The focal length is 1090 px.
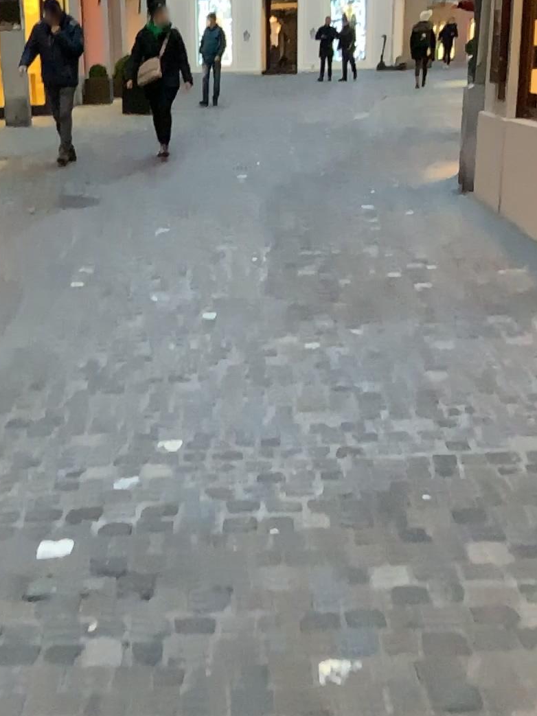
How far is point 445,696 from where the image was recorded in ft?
7.10

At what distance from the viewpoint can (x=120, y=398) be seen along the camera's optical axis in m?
4.13

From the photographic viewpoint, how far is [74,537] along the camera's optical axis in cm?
298

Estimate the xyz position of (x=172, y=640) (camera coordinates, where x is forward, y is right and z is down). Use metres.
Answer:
(2.42, -0.21, 0.63)

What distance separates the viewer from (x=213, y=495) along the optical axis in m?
3.23

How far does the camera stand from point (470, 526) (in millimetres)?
2936

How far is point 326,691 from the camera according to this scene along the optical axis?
2.19 m

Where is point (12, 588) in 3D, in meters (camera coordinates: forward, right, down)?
(2.69, -0.64, 0.58)

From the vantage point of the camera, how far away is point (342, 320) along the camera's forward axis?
16.4ft

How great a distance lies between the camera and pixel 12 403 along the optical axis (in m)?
4.10

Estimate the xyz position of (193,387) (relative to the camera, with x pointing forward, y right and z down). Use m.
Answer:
(4.22, -0.29, 0.12)

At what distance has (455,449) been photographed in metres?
3.49
